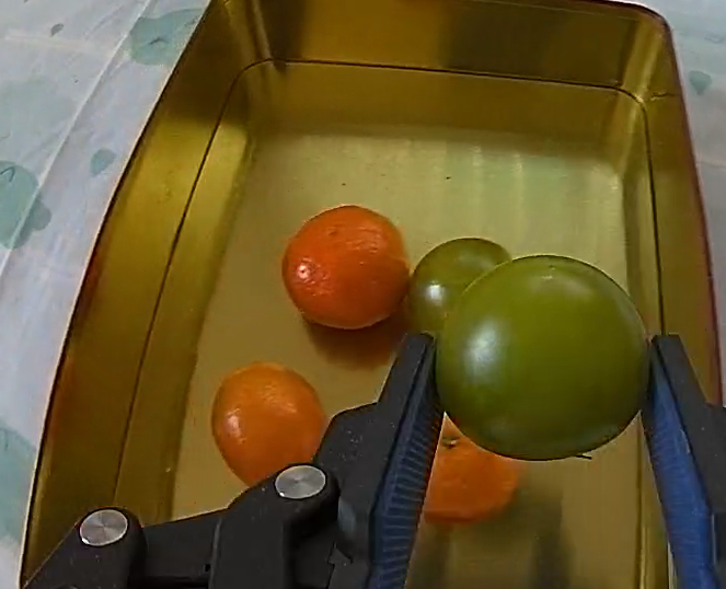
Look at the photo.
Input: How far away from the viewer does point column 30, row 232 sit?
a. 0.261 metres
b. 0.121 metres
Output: a
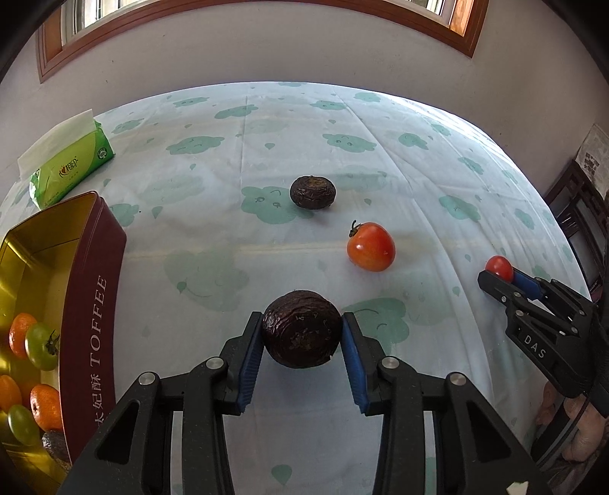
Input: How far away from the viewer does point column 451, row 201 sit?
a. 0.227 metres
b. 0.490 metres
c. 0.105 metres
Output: a
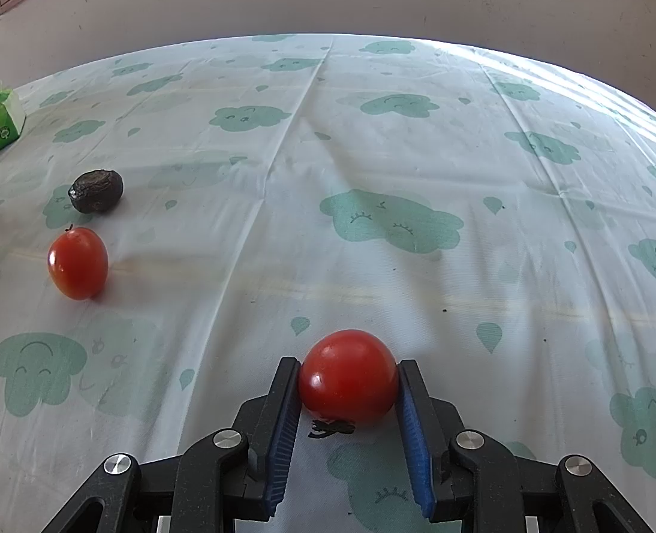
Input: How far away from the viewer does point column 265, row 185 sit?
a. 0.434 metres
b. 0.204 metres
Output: b
